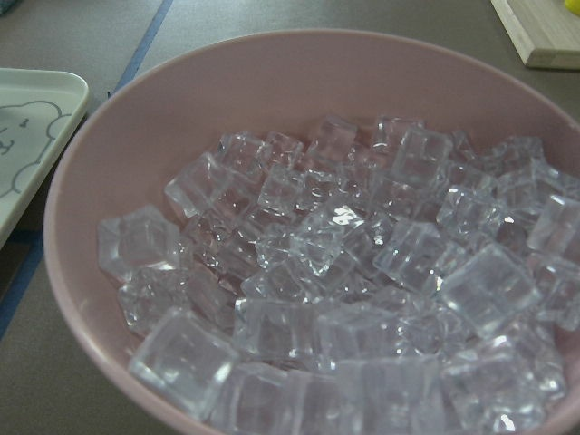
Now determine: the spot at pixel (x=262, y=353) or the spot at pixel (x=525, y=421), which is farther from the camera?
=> the spot at pixel (x=262, y=353)
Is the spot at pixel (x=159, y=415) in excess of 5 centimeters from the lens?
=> yes
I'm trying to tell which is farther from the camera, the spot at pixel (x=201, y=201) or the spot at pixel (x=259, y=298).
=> the spot at pixel (x=201, y=201)
